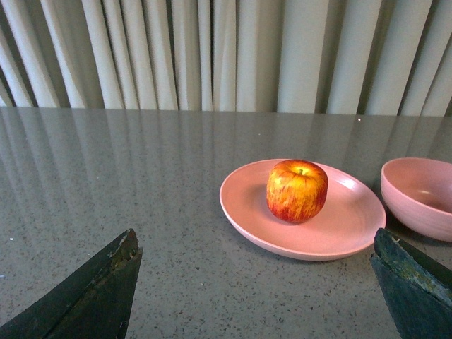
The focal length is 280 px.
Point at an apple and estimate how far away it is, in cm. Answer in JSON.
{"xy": [297, 183], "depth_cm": 29.8}
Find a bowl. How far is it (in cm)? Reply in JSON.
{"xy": [417, 183], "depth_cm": 38.1}
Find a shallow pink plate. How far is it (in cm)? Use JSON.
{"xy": [347, 222], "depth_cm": 33.5}
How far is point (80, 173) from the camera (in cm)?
44.6
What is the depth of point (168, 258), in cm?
28.9
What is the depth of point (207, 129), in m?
0.624
